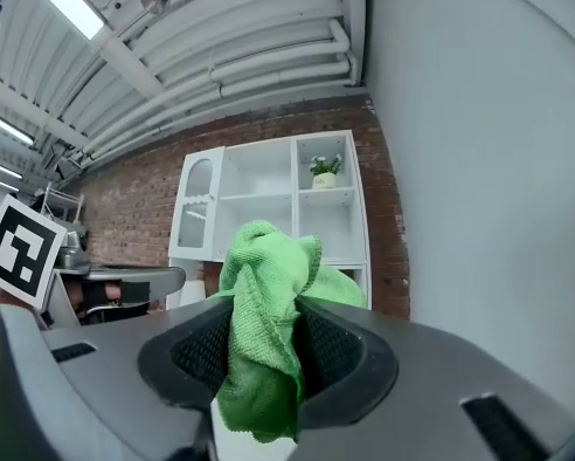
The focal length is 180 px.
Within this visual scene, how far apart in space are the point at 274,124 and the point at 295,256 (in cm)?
145.3

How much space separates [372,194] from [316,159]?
473mm

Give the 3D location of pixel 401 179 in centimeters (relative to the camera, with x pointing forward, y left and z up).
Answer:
(96.1, -70.1, 29.5)

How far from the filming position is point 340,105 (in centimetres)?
120.3

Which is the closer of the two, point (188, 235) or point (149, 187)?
point (188, 235)

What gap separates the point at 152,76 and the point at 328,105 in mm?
1684

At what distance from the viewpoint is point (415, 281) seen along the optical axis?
856 mm

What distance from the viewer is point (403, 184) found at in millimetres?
942

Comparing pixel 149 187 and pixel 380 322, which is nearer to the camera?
pixel 380 322

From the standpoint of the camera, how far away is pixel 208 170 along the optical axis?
92.4 centimetres

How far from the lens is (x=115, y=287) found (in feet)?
0.361

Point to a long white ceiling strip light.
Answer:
(74, 1)

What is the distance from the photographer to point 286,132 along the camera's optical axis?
1.234 m

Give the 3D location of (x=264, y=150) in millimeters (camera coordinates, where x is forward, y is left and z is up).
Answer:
(947, 128, 462)

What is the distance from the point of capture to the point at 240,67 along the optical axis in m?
0.894

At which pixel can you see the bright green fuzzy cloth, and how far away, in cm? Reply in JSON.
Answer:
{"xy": [265, 315], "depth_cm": 9.2}

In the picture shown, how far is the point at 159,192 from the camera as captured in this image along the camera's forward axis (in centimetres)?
137.0

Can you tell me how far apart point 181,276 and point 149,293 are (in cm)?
4.3

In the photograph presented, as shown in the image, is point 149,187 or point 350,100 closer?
point 350,100
